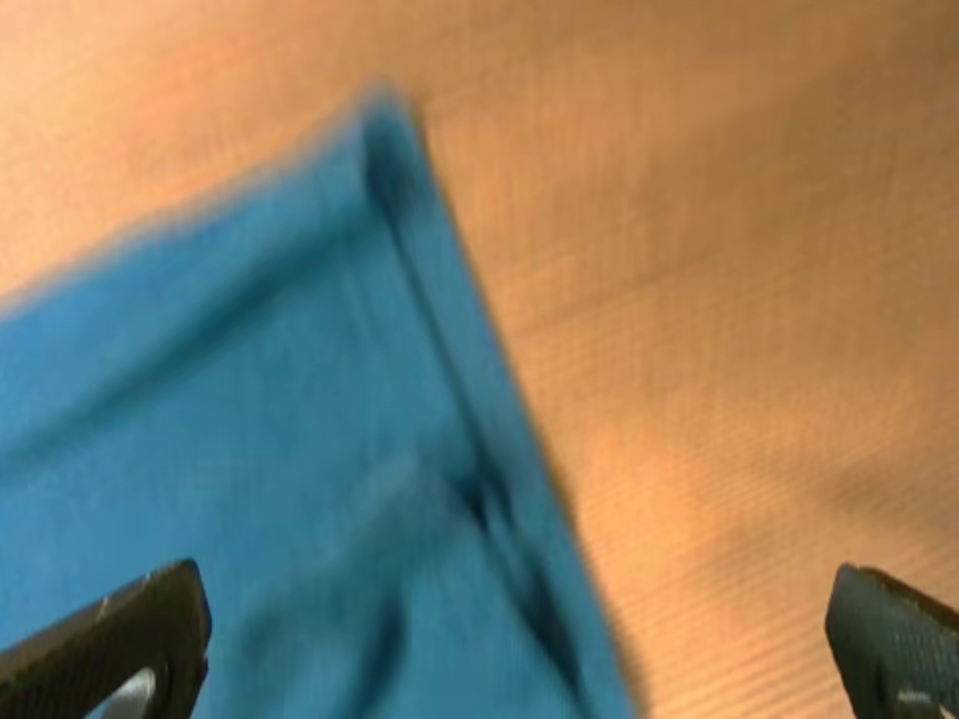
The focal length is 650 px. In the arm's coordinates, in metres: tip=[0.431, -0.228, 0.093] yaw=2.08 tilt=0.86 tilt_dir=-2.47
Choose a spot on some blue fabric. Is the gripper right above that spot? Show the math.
Blue fabric: pixel (234, 408)
Going straight down, the gripper lands at: (596, 618)
Error right in the picture: about -0.132 m
Error up in the picture: about 0.071 m
Picture right, in the arm's axes = (cos(yaw), sin(yaw)) = (cos(2.08), sin(2.08)) = (-0.487, 0.873)
Picture up, in the arm's axes = (-sin(yaw), cos(yaw)) = (-0.873, -0.487)
Move = error right * picture right + error up * picture up = -0.132 * (-0.487, 0.873) + 0.071 * (-0.873, -0.487) = (0.002, -0.150) m
Goal = tip + move = (0.431, -0.228) + (0.002, -0.150) = (0.433, -0.378) m
Length of the move = sqrt(0.002^2 + (-0.150)^2) = 0.150 m
Lined up (within 0.02 m)? 0.150 >= 0.02, so no
